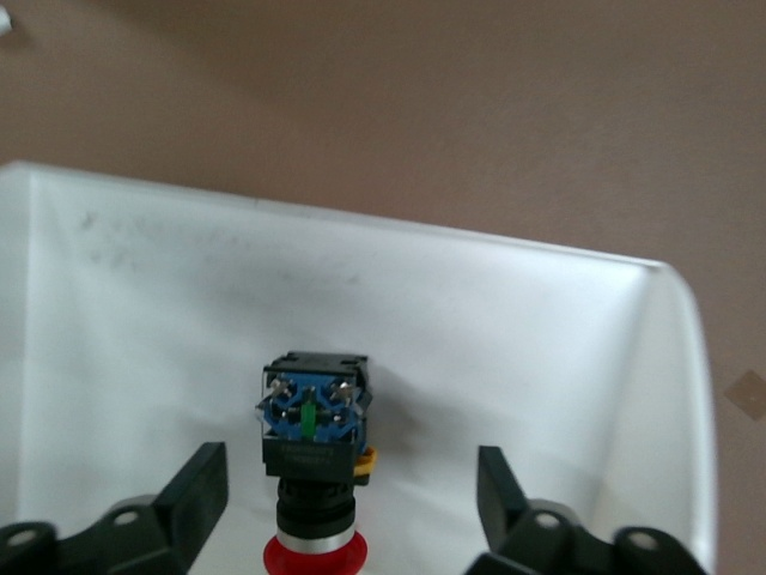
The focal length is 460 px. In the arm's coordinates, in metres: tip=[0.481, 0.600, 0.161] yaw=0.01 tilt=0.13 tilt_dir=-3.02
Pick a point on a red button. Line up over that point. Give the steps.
Red button: at (314, 419)
Spot straight below the gripper: (355, 458)
Error right in the picture ≈ -0.014 m
Error up in the picture ≈ 0.014 m
Picture right, in the arm's axes = (cos(yaw), sin(yaw)) = (cos(0.01), sin(0.01)) = (1.000, 0.010)
Picture up, in the arm's axes = (-sin(yaw), cos(yaw)) = (-0.010, 1.000)
Move = error right × picture right + error up × picture up = -0.014 × (1.000, 0.010) + 0.014 × (-0.010, 1.000) = (-0.014, 0.014) m
New position = tip + move = (0.481, 0.600) + (-0.014, 0.014) = (0.467, 0.614) m
Distance to move = √((-0.014)² + 0.014²) = 0.01980 m
Lined up to begin with (within 0.02 m)? 0.01980 < 0.02, so yes
